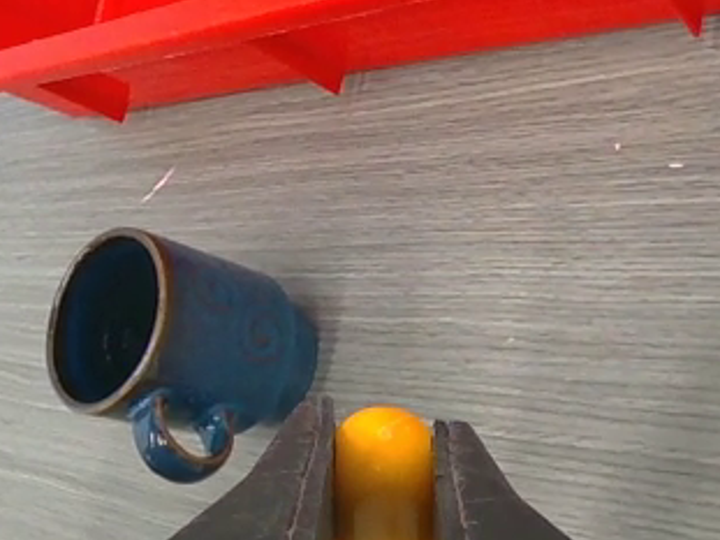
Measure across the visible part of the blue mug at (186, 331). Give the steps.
Real span ≈ 6.3 cm
Endpoints: (122, 418), (235, 267)
Span in the image = √((235 − 122)² + (418 − 267)²) = 189 px
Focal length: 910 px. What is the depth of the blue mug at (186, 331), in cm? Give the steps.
Depth = focal length × real span / span in the image = 910 × 6.3 / 189 = 30.3 cm
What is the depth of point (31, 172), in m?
0.510
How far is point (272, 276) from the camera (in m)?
0.372
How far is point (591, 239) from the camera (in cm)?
28.7
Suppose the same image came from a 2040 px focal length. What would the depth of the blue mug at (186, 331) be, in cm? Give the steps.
Depth = focal length × real span / span in the image = 2040 × 6.3 / 189 = 68.0 cm
